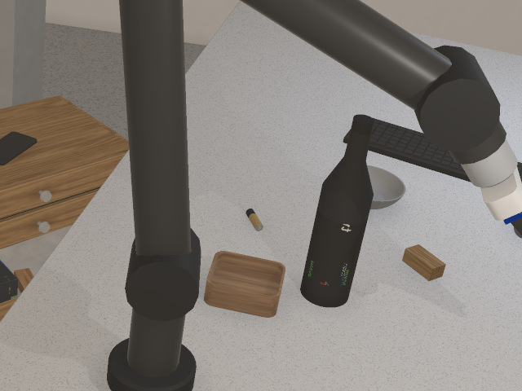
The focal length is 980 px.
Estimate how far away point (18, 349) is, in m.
1.299
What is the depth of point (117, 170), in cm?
174.7
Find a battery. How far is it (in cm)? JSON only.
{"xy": [254, 219], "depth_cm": 164.9}
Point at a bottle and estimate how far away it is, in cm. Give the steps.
Pixel: (340, 222)
Opposite edges: (318, 205), (367, 216)
Span in pixels = sqrt((367 - 318)**2 + (216 - 205)**2) = 50 px
Actual span ~ 7.3 cm
Depth = focal length * actual span / span in pixels = 980 * 7.3 / 50 = 143.1 cm
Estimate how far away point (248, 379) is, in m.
1.318
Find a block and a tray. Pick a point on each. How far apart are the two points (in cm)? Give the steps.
Block: at (423, 262), depth ~ 159.3 cm
Tray: at (245, 283), depth ~ 150.2 cm
Offset in the image plane ~ 29.0 cm
Depth offset = 159.3 - 150.2 = 9.1 cm
Total distance = sqrt(offset in the image plane**2 + depth offset**2) = sqrt(29.0**2 + 9.1**2) = 30.4 cm
